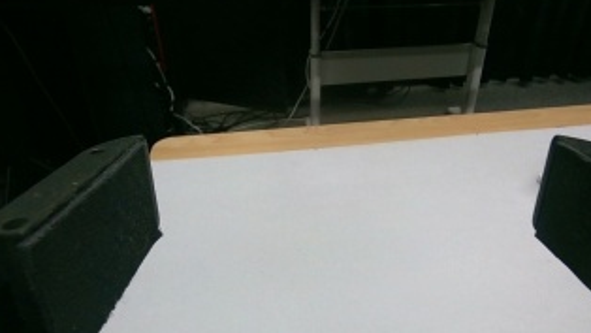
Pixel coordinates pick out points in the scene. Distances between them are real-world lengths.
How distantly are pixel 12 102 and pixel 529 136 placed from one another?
4.161ft

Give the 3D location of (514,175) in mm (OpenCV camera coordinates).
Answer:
(230, 10, 416)

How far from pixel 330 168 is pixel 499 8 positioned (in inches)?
96.18

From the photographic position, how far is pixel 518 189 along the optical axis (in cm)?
39.6

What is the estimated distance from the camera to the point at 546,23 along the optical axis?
7.987 feet

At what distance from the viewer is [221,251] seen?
13.31 inches

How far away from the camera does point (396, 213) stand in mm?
370

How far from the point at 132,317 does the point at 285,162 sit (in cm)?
22.6

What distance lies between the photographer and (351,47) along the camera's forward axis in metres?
2.310

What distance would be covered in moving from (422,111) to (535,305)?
6.718 ft

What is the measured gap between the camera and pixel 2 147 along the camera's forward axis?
1155 mm

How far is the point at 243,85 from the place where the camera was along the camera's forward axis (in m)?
2.182

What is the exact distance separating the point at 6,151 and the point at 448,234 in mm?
1243

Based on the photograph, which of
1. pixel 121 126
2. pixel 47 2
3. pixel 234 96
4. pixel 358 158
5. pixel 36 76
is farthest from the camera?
pixel 234 96

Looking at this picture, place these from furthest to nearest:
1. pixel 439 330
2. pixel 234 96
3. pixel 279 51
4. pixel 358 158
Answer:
pixel 234 96 → pixel 279 51 → pixel 358 158 → pixel 439 330

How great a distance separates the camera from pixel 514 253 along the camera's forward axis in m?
0.318

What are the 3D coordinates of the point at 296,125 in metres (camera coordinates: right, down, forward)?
(0.008, -0.212, 2.105)

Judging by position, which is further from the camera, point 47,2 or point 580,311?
point 47,2

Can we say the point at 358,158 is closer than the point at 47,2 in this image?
Yes

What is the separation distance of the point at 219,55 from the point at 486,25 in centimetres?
129.7

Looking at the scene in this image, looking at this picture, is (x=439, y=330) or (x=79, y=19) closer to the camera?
(x=439, y=330)

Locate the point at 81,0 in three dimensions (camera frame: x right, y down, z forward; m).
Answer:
(-0.551, -0.429, 1.085)

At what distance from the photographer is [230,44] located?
2.086 meters
